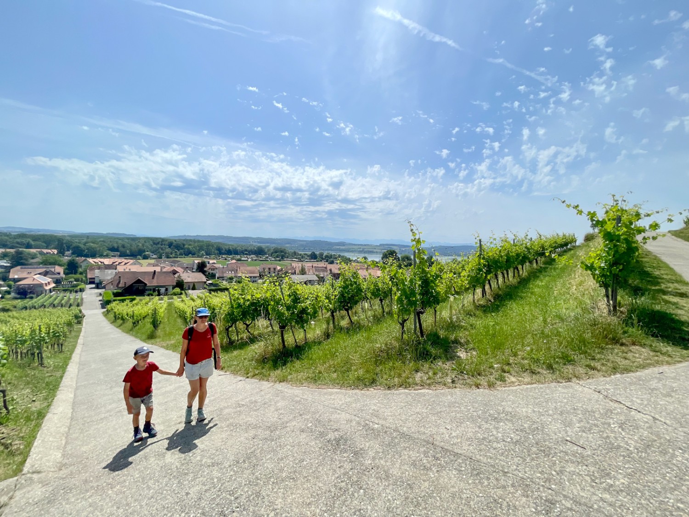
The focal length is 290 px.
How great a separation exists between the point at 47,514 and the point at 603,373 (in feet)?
25.6

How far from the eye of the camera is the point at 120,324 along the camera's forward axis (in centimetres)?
3406

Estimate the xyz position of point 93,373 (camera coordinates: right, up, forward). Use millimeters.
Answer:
(-10420, -4795, 12078)

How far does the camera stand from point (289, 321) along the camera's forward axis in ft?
30.9

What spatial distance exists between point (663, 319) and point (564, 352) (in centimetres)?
273

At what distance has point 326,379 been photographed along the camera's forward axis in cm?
652

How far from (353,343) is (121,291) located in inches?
3077

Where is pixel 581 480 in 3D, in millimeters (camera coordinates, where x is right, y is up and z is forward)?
(2325, -2178, 2852)

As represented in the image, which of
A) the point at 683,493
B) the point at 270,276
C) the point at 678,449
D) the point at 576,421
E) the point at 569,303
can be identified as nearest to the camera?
the point at 683,493

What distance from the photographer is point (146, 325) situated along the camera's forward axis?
1091 inches

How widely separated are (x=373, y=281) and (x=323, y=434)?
30.0 ft

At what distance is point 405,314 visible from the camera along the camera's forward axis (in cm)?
780

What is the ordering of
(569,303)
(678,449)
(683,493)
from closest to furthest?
1. (683,493)
2. (678,449)
3. (569,303)

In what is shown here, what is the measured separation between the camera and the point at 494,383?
5.00 m

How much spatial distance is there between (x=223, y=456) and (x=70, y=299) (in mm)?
85948

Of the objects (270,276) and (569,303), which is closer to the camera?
(569,303)

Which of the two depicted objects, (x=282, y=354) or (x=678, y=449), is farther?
(x=282, y=354)

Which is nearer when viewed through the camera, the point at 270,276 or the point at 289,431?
the point at 289,431

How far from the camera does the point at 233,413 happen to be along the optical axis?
532 centimetres

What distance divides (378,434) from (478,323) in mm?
5464

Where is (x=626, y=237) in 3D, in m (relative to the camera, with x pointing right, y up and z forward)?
(6.47, 0.47, 6.66)

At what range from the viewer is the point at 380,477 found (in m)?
3.17

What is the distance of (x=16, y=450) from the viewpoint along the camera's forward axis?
466 centimetres
